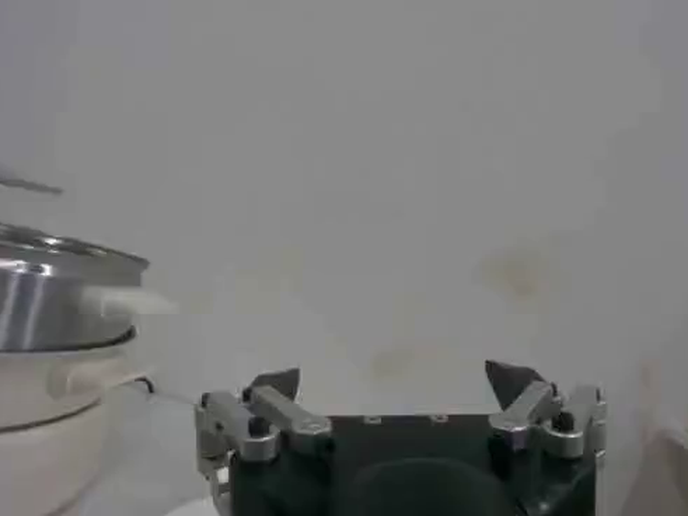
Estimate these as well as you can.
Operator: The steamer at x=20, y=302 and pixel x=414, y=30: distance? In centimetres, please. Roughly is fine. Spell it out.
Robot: Sixty-five centimetres.
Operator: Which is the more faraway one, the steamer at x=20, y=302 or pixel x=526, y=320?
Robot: Pixel x=526, y=320.
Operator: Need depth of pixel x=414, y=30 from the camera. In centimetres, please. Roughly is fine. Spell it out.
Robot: Seventy-three centimetres.
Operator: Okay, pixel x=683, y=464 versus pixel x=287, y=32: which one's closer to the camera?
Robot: Pixel x=683, y=464.
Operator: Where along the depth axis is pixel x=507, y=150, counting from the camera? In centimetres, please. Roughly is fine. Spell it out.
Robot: Sixty-nine centimetres.
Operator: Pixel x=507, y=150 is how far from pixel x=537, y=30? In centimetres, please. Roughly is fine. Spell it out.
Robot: Nineteen centimetres.
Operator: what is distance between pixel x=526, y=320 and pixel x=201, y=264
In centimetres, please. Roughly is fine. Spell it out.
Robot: Fifty-two centimetres.
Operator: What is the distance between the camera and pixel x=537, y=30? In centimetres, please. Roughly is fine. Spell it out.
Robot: Sixty-nine centimetres.
